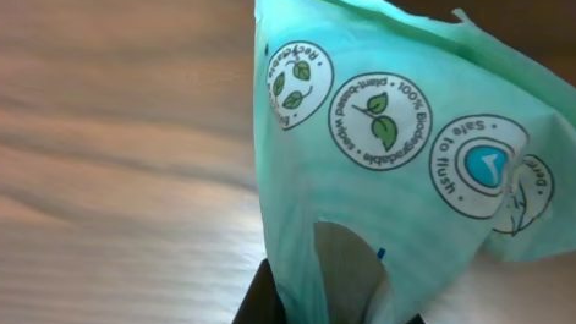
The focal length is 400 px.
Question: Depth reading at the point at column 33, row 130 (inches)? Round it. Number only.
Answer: 5

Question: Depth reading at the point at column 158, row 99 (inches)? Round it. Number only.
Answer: 5

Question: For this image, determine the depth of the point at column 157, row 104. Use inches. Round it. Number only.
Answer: 5

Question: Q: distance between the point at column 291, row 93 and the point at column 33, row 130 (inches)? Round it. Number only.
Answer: 4

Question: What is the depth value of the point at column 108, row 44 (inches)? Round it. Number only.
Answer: 5

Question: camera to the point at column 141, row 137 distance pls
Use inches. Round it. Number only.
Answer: 5

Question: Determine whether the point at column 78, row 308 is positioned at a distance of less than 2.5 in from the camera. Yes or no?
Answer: No.

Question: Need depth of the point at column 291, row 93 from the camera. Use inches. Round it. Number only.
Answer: 4

